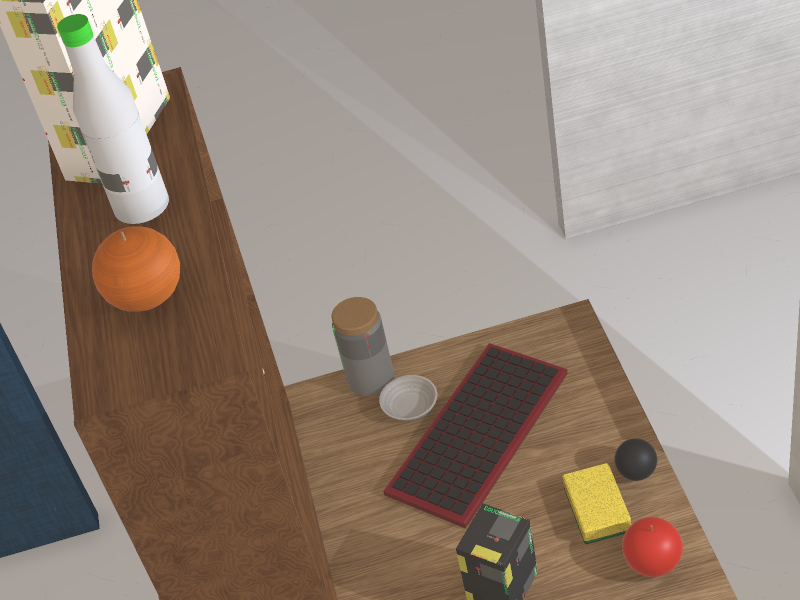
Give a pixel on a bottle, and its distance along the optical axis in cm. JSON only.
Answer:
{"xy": [112, 128], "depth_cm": 139.4}

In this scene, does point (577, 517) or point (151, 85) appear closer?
point (151, 85)

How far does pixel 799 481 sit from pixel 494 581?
102.3 centimetres

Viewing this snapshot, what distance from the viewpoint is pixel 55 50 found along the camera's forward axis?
4.627 ft

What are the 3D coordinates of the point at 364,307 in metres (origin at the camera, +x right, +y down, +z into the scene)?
(-0.050, 0.011, 2.008)

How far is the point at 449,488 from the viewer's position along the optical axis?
192.5cm

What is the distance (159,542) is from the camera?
1431 millimetres

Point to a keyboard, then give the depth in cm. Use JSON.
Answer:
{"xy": [475, 435], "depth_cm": 197.9}

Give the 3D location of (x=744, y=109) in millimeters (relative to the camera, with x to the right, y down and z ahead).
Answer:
(743, -411, 3051)

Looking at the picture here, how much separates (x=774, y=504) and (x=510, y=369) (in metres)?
0.814

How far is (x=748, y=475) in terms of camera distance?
2662 mm

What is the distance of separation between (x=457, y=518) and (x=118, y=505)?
0.626 metres

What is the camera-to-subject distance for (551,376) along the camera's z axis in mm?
2034

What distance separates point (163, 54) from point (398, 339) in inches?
53.94

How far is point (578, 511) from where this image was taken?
72.73 inches

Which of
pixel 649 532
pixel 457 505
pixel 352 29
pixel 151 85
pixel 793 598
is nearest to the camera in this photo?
pixel 151 85

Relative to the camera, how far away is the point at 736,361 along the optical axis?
286.2 cm

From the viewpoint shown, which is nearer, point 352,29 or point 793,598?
point 793,598

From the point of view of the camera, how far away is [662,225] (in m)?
3.172
